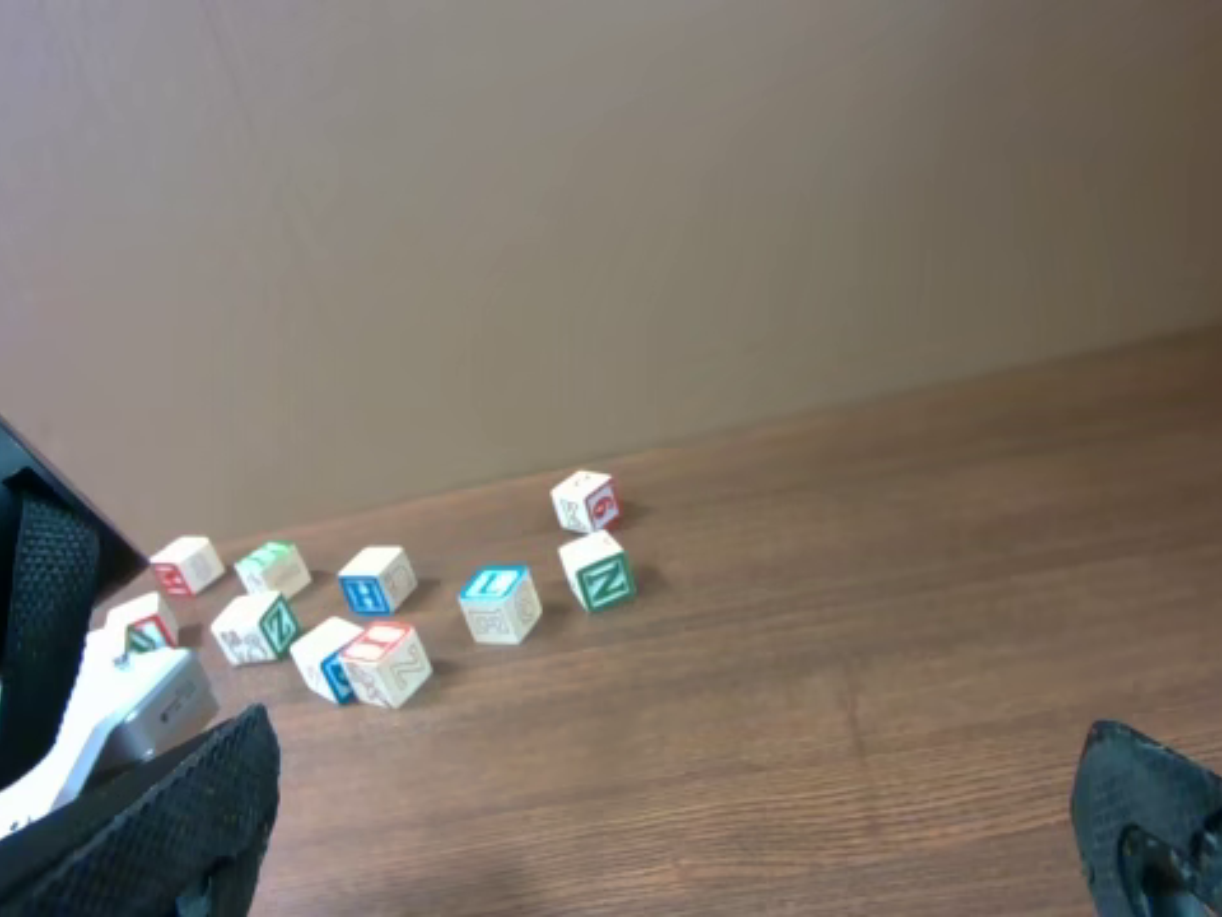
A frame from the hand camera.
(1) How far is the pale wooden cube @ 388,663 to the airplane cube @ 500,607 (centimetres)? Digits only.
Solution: 6.1
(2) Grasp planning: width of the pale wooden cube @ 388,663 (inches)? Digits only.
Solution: 1.7
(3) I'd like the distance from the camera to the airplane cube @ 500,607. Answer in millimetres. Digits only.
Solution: 435
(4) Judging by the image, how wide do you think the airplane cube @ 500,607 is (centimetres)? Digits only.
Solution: 3.9
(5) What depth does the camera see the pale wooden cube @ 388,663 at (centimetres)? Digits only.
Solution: 41.2
